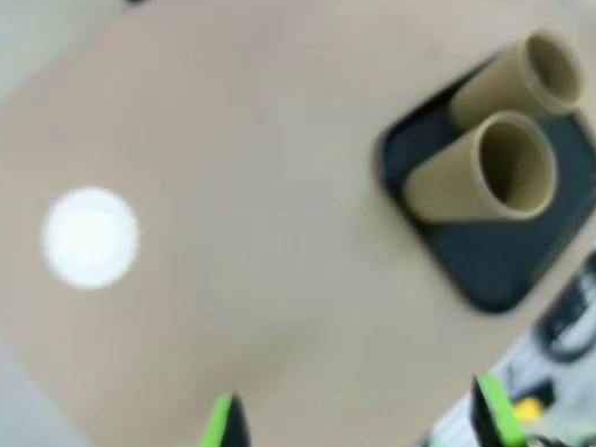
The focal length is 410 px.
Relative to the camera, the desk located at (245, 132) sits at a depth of 425 mm.
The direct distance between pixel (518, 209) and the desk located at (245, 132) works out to 279 mm.
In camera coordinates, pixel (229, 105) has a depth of 424 mm.
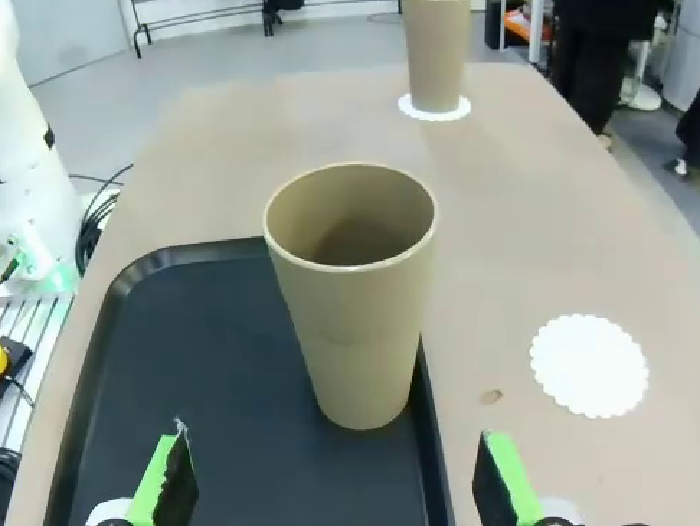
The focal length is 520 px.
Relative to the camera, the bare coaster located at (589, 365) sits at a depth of 362 mm.
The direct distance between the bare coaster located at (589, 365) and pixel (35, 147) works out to 684 mm.
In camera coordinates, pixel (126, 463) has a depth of 322 mm.
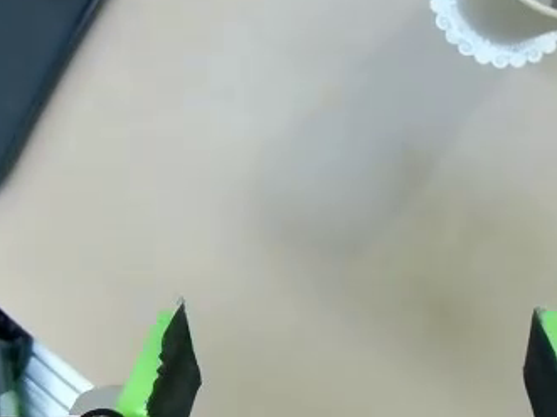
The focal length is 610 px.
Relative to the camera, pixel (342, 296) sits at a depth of 409 mm.
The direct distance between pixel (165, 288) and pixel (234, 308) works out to 52 mm.
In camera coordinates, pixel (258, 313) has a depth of 421 mm.
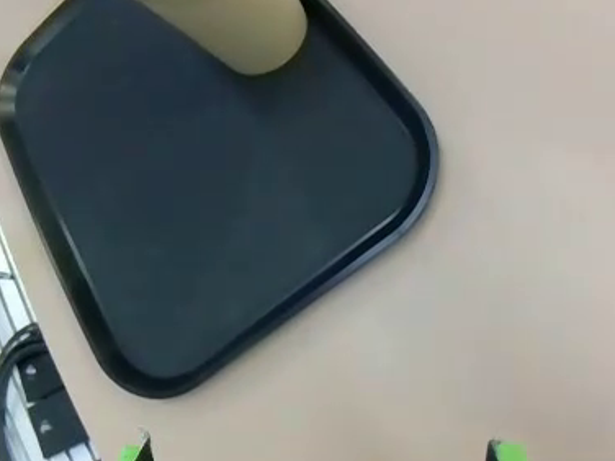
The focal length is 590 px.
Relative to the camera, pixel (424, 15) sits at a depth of 361 mm.
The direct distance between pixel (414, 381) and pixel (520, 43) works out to 213 mm.
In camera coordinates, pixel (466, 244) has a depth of 325 mm.
